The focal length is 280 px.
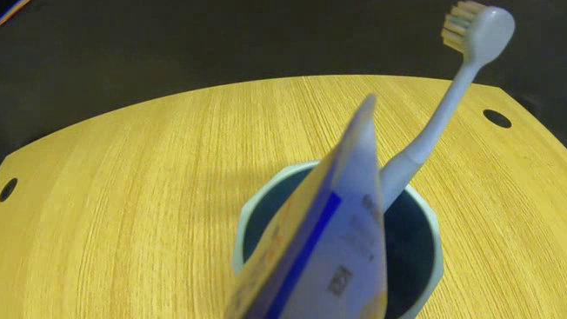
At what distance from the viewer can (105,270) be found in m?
0.259

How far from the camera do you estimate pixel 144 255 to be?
0.268 meters

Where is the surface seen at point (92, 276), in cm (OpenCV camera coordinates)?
(-23.5, 13.0, 25.4)

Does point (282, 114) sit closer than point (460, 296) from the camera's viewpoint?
No

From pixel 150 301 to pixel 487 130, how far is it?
555 millimetres

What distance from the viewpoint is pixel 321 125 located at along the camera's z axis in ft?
1.352

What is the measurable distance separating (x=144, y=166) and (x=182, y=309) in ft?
0.779

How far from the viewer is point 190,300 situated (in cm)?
22.9

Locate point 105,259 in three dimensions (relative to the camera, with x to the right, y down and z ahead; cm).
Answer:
(-21.6, 11.0, 26.9)

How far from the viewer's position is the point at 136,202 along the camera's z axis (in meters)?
0.326

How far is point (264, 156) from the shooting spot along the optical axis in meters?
0.369

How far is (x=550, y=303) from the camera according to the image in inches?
6.85

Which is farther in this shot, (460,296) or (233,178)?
(233,178)

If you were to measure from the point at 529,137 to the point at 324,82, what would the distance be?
1.329ft

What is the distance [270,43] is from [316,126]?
0.204m

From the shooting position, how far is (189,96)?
516mm

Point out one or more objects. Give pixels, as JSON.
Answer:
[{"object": "toothbrush", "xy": [453, 102]}, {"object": "pale blue cup", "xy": [433, 267]}, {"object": "wooden desktop", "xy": [81, 250]}, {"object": "toothpaste tube", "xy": [316, 284]}]

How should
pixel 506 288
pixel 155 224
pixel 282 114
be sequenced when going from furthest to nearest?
pixel 282 114, pixel 155 224, pixel 506 288
